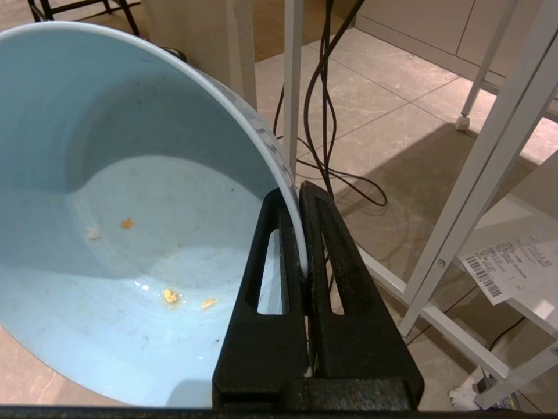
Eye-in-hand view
the surface at column 359, row 210 distance from viewpoint: 1039 mm.
the surface at column 162, row 21 distance from viewpoint: 1091 mm.
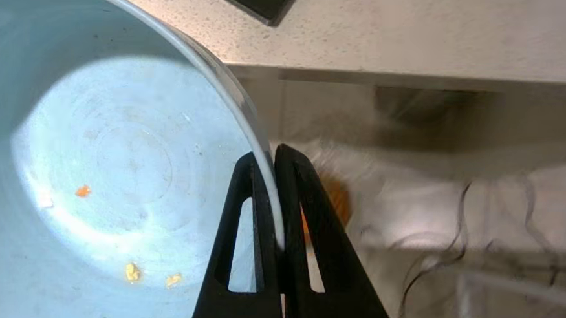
the surface at column 176, row 0 distance from viewpoint: 424 mm.
the surface at column 565, row 298 distance from viewpoint: 1239 mm.
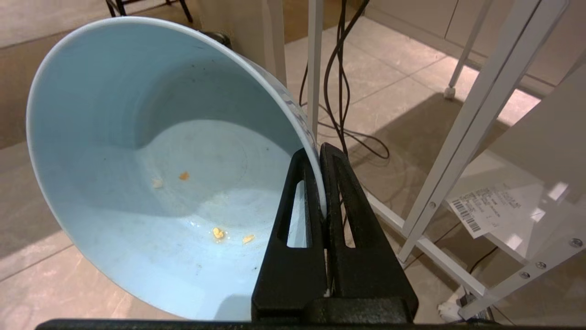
the surface at column 411, row 270 distance from viewpoint: 775 mm.
the surface at column 533, row 303 distance from viewpoint: 732 mm.
